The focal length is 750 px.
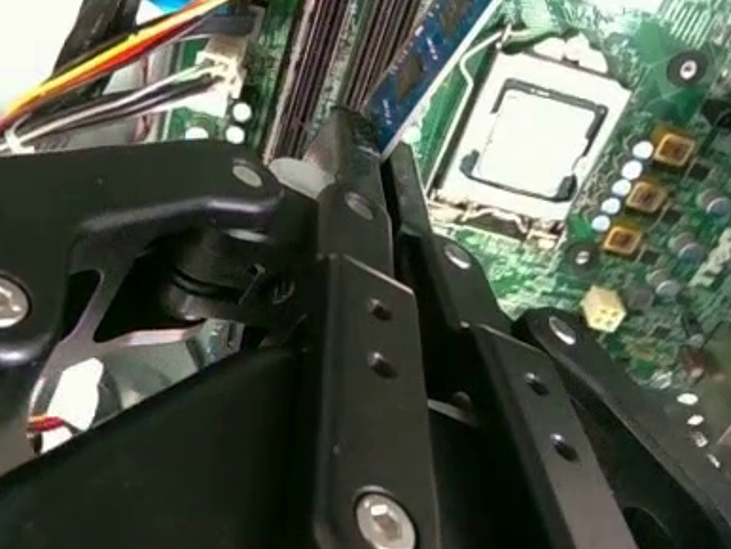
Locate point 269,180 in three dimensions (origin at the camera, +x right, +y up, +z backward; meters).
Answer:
(-0.016, 0.015, -0.121)

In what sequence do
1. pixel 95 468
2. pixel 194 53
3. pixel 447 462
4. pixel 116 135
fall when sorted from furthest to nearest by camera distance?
1. pixel 116 135
2. pixel 194 53
3. pixel 447 462
4. pixel 95 468

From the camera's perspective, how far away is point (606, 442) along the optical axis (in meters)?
0.11

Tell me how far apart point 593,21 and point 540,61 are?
2.0 centimetres

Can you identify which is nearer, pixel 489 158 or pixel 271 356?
pixel 271 356

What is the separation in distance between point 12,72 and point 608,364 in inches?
9.01

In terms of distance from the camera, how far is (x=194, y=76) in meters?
0.21

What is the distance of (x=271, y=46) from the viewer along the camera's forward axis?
234 mm

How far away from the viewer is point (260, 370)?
0.09 meters

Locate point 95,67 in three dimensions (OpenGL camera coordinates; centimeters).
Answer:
(-6.9, 5.3, -18.4)

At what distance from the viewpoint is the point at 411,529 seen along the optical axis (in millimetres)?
69

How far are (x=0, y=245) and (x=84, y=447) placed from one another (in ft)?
0.08

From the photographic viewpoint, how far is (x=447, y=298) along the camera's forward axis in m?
0.12

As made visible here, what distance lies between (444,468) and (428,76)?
9.6 cm

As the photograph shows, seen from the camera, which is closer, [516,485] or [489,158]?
[516,485]

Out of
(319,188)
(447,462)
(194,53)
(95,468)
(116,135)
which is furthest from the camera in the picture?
(116,135)

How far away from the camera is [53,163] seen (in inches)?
3.68

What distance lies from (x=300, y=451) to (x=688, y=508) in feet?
0.19

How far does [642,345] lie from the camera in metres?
0.31

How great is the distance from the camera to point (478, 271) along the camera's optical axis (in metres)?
0.13

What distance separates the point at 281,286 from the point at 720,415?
0.791 feet

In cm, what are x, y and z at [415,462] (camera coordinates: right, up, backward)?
(0.5, -1.8, -7.6)

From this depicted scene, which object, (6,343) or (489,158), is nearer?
(6,343)
